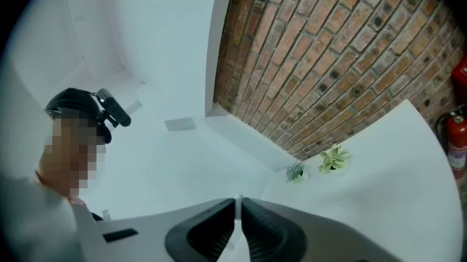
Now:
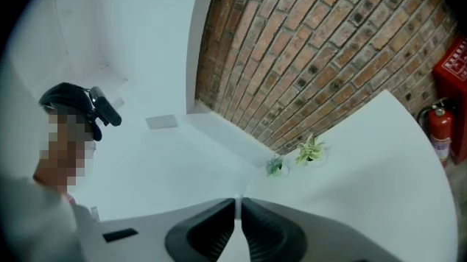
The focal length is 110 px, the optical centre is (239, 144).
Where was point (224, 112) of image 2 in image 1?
[242, 115]
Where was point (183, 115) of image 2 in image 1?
[202, 117]
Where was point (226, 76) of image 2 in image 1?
[245, 79]
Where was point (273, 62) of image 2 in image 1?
[294, 66]
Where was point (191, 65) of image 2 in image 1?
[210, 69]
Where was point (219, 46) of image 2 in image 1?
[238, 50]
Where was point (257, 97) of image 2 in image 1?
[277, 101]
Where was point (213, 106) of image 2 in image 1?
[231, 109]
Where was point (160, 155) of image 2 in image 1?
[178, 157]
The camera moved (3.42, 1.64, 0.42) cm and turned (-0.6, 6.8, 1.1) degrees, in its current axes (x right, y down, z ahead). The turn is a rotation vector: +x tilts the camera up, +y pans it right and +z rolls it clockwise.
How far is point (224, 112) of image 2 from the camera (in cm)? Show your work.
Same point in image 1: (242, 115)
Lens distortion: small
Corrected for the turn = (242, 115) rotated by (0.6, -6.8, -1.1) degrees = (228, 114)
Disparity in x = 228 - 224 = 4 px, too small to triangulate
Depth: about 79.5 cm
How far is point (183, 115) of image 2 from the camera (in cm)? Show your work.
Same point in image 1: (202, 117)
Lens distortion: small
Corrected for the turn = (202, 117) rotated by (0.6, -6.8, -1.1) degrees = (186, 115)
Disparity in x = 186 - 183 = 3 px, too small to triangulate
Depth: about 75.8 cm
